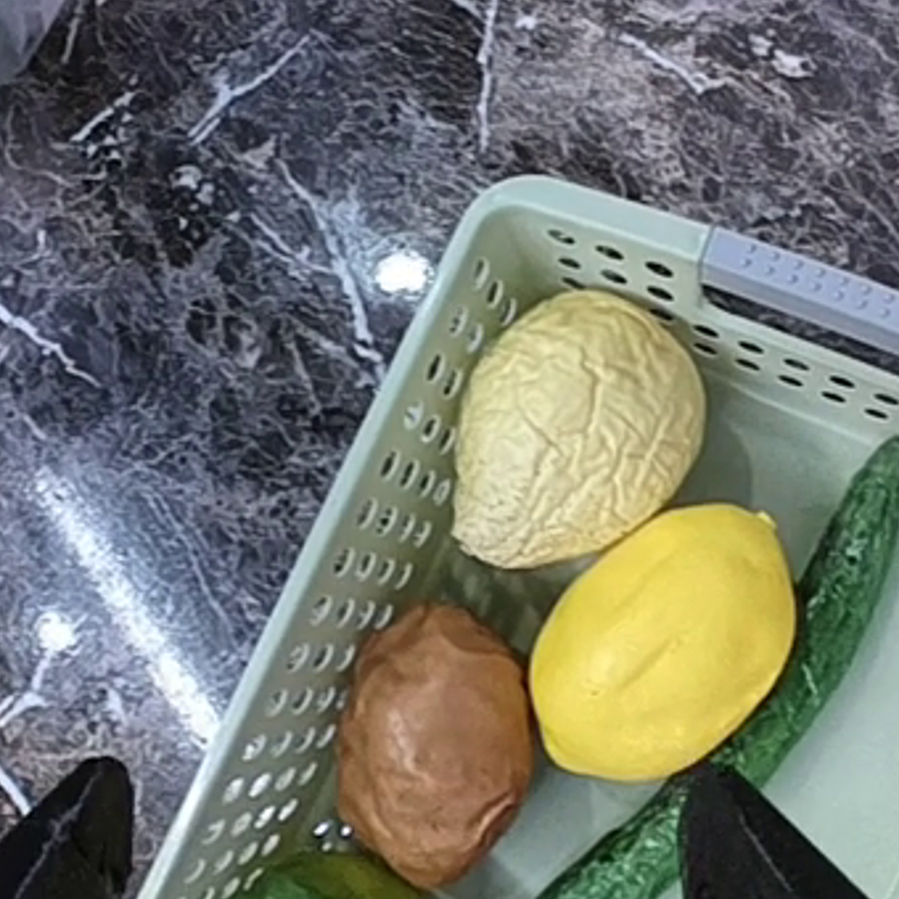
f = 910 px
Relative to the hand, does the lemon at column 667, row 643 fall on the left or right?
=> Right.
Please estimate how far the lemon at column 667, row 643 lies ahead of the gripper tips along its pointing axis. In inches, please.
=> About 3.9 inches.
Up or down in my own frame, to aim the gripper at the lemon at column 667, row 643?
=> Down.
